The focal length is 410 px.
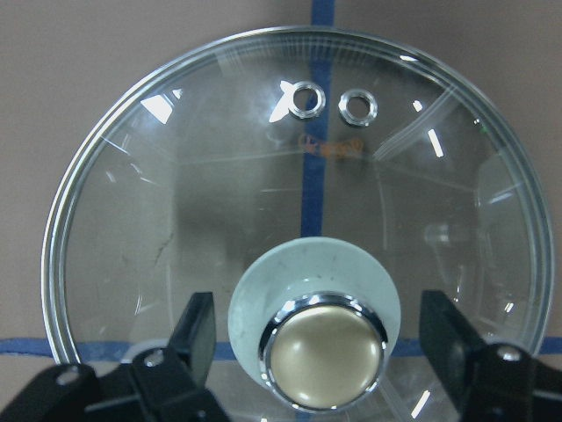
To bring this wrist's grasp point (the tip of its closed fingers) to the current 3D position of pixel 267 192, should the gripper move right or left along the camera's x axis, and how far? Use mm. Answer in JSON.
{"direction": "left", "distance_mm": 21}

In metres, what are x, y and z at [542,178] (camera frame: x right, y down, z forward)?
(0.125, -0.015, 0.201)

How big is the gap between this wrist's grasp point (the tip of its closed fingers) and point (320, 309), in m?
0.03

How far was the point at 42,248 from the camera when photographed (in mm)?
185

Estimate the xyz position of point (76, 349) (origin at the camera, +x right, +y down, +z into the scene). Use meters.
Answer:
(-0.102, 0.067, 0.197)

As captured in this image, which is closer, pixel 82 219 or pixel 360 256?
pixel 360 256

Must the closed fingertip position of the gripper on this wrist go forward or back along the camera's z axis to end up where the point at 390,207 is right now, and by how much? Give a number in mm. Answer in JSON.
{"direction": "forward", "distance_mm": 38}

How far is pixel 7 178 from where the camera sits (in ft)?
0.59

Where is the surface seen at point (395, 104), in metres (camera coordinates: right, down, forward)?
(0.049, -0.048, 0.188)

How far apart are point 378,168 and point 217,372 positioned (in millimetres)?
129

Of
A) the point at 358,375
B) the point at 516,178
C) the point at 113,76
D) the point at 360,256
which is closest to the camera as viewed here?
the point at 358,375

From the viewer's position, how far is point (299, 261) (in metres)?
0.15

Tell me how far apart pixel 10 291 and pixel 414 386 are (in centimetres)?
20.5

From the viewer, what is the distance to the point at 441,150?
0.19 meters

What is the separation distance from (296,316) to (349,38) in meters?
0.12

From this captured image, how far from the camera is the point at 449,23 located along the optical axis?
0.18 meters

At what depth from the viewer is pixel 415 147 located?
192mm

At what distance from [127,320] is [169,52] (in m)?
0.13

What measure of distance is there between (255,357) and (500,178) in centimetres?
14.3

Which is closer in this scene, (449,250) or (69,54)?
(69,54)

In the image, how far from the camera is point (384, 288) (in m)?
0.15

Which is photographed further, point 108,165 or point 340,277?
point 108,165

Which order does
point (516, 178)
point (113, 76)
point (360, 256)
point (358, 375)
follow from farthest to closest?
point (516, 178)
point (113, 76)
point (360, 256)
point (358, 375)

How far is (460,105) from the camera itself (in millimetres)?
190

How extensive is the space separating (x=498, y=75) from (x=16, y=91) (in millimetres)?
214

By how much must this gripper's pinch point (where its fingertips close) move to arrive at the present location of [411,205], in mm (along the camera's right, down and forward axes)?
(48, -41, 38)

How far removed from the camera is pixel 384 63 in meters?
0.18
